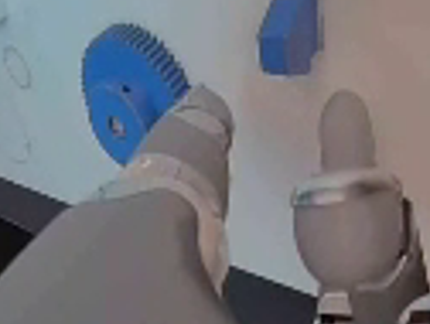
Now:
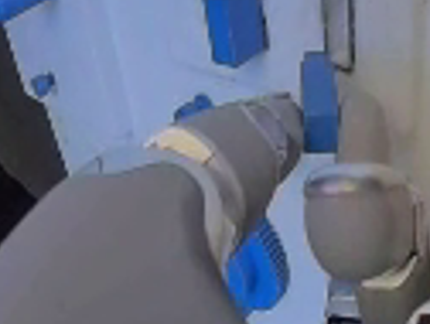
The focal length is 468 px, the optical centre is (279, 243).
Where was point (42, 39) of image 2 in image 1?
out of view
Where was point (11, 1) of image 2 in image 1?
out of view
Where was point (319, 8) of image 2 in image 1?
out of view
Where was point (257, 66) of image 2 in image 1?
out of view
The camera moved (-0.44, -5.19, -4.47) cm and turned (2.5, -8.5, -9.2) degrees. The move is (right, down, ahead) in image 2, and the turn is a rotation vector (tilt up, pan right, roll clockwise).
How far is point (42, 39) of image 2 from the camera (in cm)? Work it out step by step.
Same point in image 1: out of view, so can't triangulate
Depth ≈ 28.0 cm
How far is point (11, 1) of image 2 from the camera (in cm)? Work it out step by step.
Same point in image 1: out of view, so can't triangulate
Depth ≈ 21.3 cm
